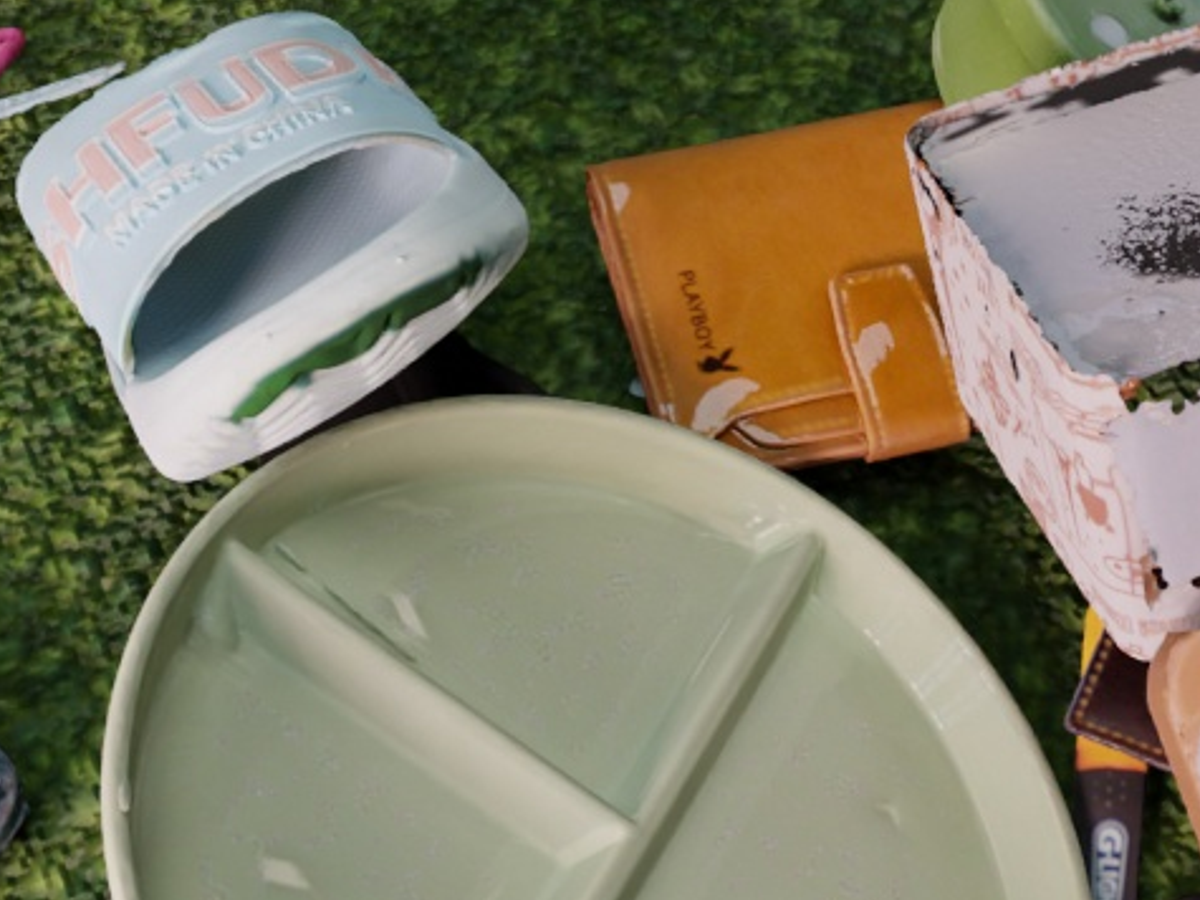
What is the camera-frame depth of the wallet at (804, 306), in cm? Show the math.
Opposite edges: (586, 177), (938, 110)
Actual size parallel to the image plane ≈ 9.7 cm
Apparent size = sqrt((938 - 586)^2 + (177 - 110)^2) = 358 px
Focal length ≈ 2320 px
Depth = focal length * actual size / apparent size = 2320 * 9.7 / 358 = 62.9 cm
